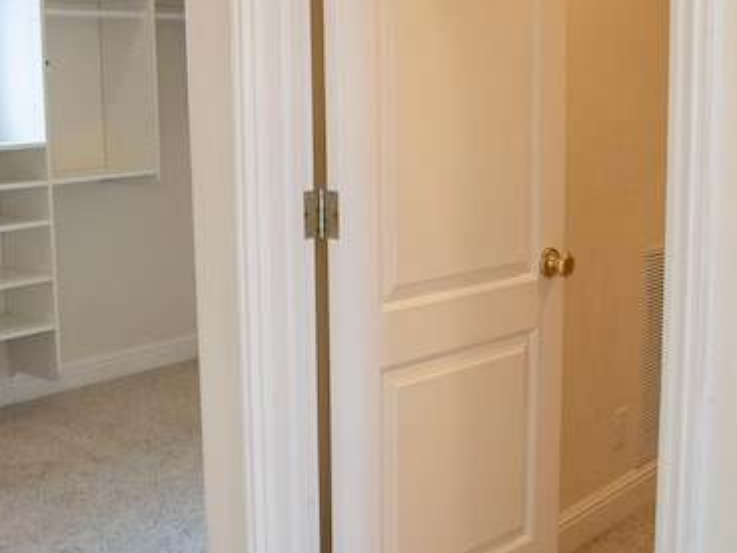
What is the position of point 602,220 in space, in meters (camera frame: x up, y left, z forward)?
(0.16, -0.67, 3.06)

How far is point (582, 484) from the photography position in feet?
10.4

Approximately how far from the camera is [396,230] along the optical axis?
2.11 m

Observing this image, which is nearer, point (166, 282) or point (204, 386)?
point (204, 386)

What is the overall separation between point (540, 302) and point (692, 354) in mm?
1116

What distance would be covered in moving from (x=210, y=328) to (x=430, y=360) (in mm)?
467

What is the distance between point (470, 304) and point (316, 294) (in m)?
0.39

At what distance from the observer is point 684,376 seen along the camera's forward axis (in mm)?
1370

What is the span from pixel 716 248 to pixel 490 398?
1.10 metres

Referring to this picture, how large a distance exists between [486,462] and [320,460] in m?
0.44

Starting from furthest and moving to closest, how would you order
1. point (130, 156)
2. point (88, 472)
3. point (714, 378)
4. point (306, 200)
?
point (130, 156)
point (88, 472)
point (306, 200)
point (714, 378)

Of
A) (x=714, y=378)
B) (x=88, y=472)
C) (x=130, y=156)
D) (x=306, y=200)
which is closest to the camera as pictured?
(x=714, y=378)

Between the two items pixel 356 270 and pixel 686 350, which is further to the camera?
pixel 356 270

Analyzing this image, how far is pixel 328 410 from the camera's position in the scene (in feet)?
6.95

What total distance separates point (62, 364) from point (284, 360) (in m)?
3.08

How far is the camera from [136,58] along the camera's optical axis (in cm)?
470

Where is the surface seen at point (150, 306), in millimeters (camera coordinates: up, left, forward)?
(-149, 1081, 5174)

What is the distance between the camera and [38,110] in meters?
4.24

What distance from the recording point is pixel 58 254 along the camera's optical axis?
15.6 ft

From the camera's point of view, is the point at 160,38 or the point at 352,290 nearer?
the point at 352,290

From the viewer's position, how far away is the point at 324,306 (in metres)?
2.10

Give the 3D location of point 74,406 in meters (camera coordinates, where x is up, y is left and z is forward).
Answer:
(-0.57, 1.30, 4.61)

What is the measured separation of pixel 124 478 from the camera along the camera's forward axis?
149 inches
